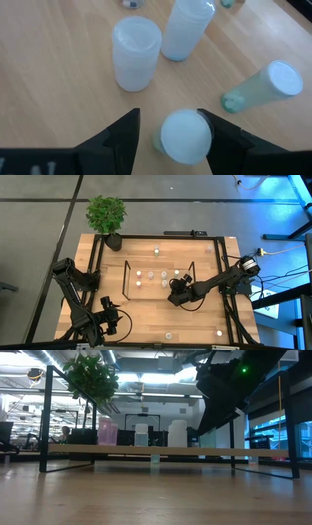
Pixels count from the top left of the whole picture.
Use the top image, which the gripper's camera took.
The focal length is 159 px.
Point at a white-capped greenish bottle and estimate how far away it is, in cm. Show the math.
Pixel: (182, 136)
Edges: (164, 120), (209, 150)
Span in the image = sqrt((209 - 164)**2 + (150 - 120)**2) = 54 px
Physical span ~ 2.6 cm
Depth = focal length * physical span / span in the image = 159 * 2.6 / 54 = 7.7 cm
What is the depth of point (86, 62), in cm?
15.4
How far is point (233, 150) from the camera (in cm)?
6.9
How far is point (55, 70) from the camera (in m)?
0.147
